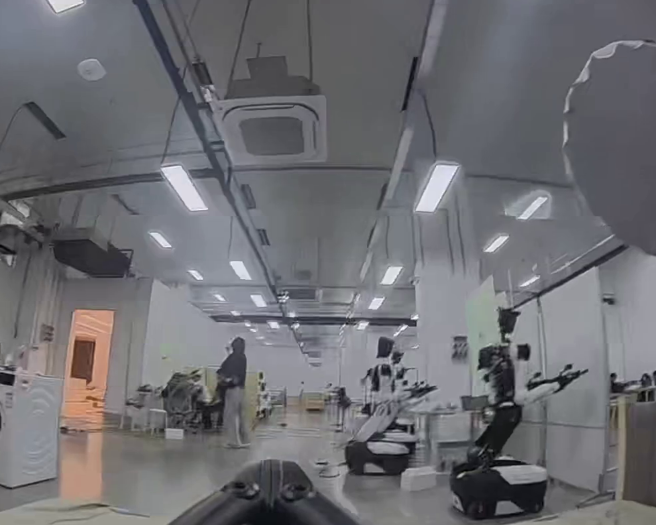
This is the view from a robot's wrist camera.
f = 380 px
Query: Given the spot at (511, 513) and the spot at (511, 176), return the one farther from the camera.
Result: the spot at (511, 176)
Query: Where along the depth axis is the spot at (354, 134), counting from the camera?
Result: 21.0 ft
Query: In this image, which is closer: the spot at (103, 225) or the spot at (228, 103)?
Result: the spot at (228, 103)
Query: Along the viewing direction, how far away is the spot at (26, 390)?
Result: 6.4 ft
